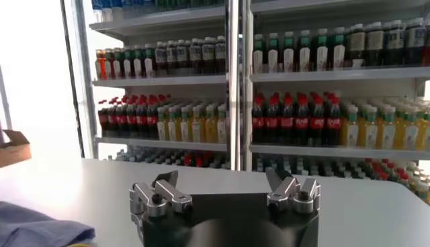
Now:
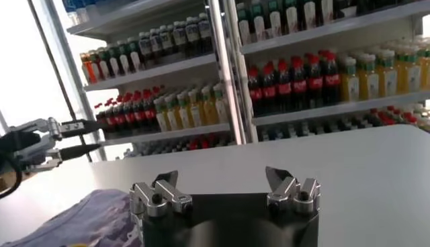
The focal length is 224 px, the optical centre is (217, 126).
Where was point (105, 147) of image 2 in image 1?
[99, 144]
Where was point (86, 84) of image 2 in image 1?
[95, 79]
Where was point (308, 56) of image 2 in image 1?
[314, 95]
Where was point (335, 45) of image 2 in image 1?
[340, 90]
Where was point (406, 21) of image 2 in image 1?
[410, 82]
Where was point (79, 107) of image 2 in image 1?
[83, 98]
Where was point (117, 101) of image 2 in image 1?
[122, 101]
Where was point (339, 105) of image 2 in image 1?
[336, 148]
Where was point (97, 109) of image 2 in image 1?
[100, 104]
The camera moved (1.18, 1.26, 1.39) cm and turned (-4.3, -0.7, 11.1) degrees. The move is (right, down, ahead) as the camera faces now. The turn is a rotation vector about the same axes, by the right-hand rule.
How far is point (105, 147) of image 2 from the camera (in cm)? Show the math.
Same point in image 1: (99, 144)
Lens distortion: small
Corrected for the turn = (99, 144) rotated by (4.3, 0.7, -11.1) degrees = (107, 149)
Shift in x = 107 - 105 = 2 px, too small to triangulate
Estimated depth: about 222.8 cm
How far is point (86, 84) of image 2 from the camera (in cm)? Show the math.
Same point in image 1: (95, 79)
Lens distortion: small
Corrected for the turn = (95, 79) rotated by (4.3, 0.7, -11.1) degrees = (88, 86)
Shift in x = 88 - 86 = 2 px, too small to triangulate
Estimated depth: about 139.6 cm
